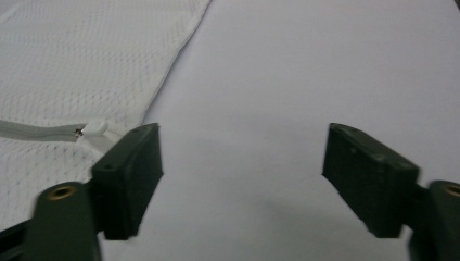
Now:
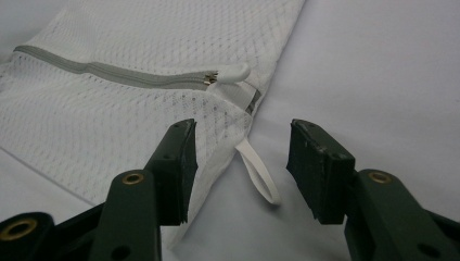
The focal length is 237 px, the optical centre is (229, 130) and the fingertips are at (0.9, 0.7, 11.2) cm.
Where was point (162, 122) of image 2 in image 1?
[33, 174]
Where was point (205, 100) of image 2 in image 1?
[75, 151]
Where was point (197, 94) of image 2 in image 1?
[68, 145]
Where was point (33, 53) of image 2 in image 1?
out of view
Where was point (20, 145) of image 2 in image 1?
out of view
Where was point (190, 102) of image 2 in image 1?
[61, 153]
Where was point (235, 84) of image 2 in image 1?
[102, 135]
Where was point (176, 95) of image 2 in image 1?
[48, 147]
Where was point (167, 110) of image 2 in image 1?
[38, 162]
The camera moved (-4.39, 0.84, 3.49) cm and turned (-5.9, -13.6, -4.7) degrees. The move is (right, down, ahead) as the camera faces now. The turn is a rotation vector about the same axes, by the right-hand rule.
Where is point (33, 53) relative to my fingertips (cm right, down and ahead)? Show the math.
Same point in image 1: out of view, so can't triangulate
Depth by eye ≈ 24.1 cm
Right of the camera ≈ -20.2 cm
Down from the camera ≈ -7.9 cm
Offset = (right, down, depth) − fingertips = (-20.2, -7.9, 24.1) − (0.9, 0.7, 11.2) = (-21.1, -8.6, 12.9) cm
Between the fingers? no
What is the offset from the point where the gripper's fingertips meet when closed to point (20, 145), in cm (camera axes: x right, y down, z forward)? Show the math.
Same point in image 1: out of view, so can't triangulate
Depth by eye ≈ 18.3 cm
Right of the camera ≈ -16.4 cm
Down from the camera ≈ 1.2 cm
Offset = (right, down, depth) − fingertips = (-16.4, 1.2, 18.3) − (0.9, 0.7, 11.2) = (-17.3, 0.5, 7.1) cm
Between the fingers? no
